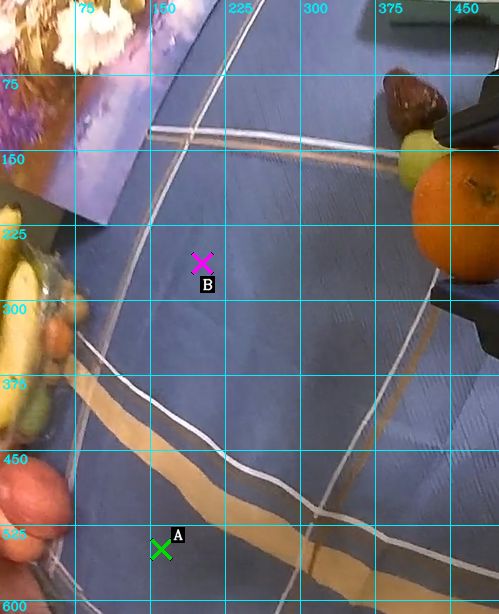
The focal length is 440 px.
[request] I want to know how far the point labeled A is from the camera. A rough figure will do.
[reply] Close to 285 mm.
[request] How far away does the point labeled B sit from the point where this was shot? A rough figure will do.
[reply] Estimated at 303 mm.
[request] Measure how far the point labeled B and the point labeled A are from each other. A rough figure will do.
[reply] ~213 mm
